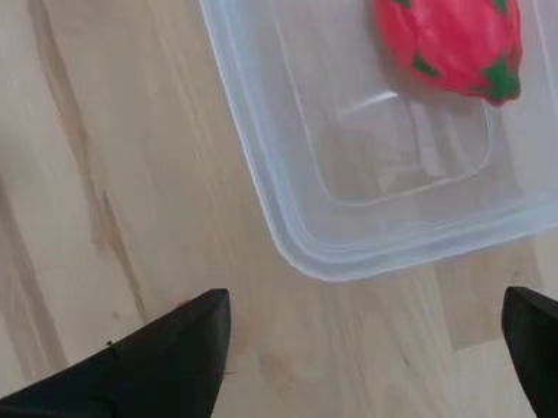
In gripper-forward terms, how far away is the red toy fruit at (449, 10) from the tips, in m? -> 0.08 m
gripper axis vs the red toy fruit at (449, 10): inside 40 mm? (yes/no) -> no
